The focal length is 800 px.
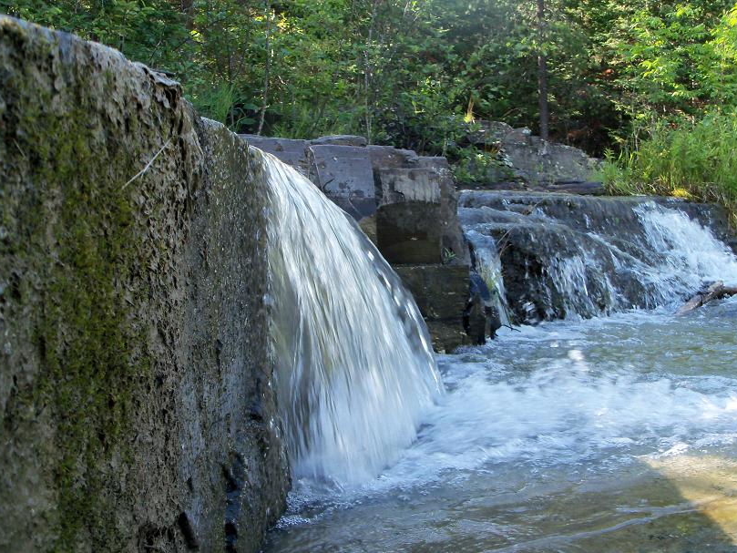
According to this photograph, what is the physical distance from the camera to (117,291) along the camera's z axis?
1.27 meters

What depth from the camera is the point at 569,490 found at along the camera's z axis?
2391 millimetres

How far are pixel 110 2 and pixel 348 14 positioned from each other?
362 cm

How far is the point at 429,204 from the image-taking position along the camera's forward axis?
5021 millimetres

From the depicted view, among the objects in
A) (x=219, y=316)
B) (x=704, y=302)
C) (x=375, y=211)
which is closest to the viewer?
(x=219, y=316)

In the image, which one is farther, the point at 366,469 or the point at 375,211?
the point at 375,211

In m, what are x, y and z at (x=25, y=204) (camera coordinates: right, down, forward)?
(-0.44, -0.09, 1.03)

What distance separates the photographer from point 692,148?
1014 centimetres

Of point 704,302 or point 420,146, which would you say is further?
point 420,146

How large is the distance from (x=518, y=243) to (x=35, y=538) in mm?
5707

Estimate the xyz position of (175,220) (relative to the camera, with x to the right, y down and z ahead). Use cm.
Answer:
(-37, -11, 155)

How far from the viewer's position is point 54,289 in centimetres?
109

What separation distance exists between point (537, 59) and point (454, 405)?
15.7 m

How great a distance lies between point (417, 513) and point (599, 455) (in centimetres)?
83

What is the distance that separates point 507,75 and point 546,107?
1.23 m

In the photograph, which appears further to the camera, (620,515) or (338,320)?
(338,320)

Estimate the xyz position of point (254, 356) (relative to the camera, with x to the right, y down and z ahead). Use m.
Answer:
(-0.31, 0.22, 2.17)

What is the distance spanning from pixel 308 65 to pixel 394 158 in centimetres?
300

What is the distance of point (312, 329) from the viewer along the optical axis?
8.85 ft

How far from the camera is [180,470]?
1545 mm

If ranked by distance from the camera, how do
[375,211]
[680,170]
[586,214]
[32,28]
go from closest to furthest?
[32,28] < [375,211] < [586,214] < [680,170]

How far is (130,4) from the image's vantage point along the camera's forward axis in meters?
6.34

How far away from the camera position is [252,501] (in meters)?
1.98
